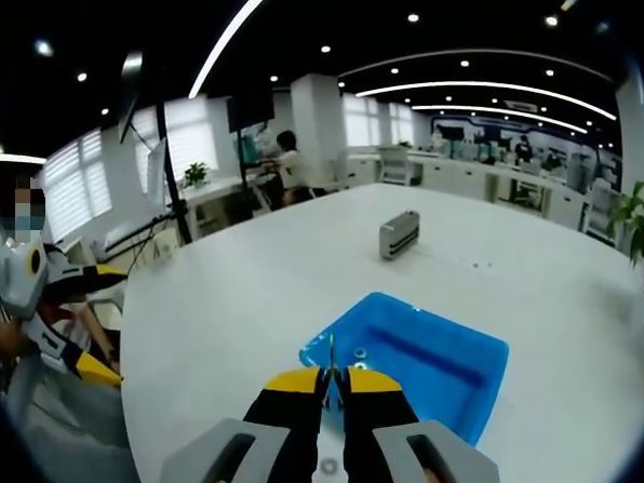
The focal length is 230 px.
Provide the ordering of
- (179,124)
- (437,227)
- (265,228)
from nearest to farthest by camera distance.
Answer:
(437,227) < (265,228) < (179,124)

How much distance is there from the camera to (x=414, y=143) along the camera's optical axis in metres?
5.484

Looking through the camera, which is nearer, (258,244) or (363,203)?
(258,244)

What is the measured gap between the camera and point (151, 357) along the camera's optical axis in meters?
0.234

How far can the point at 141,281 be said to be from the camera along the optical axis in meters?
0.451

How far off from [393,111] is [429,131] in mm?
1132

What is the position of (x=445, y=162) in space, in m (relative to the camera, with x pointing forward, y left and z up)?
(2.253, -1.408, 0.938)

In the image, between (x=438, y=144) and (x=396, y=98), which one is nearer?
(x=438, y=144)

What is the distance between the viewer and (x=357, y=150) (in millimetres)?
4939

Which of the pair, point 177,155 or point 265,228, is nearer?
point 265,228

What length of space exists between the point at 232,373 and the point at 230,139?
4.564 m

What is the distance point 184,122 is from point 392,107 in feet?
16.641

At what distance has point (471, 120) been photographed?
3.928 metres

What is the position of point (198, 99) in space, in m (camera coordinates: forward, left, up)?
(3.256, 2.345, 2.722)

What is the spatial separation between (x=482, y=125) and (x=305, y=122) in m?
3.937

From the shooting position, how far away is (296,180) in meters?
2.244

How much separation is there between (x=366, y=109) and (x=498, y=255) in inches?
235.44

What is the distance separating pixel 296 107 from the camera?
3.823 m

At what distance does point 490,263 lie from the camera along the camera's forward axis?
1.190 feet

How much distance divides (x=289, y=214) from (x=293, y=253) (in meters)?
0.308

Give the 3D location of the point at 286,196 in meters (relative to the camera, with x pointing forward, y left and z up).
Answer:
(2.180, 0.342, 0.443)

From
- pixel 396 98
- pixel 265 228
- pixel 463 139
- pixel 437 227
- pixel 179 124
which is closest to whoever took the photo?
pixel 437 227

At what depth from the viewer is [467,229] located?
517 millimetres
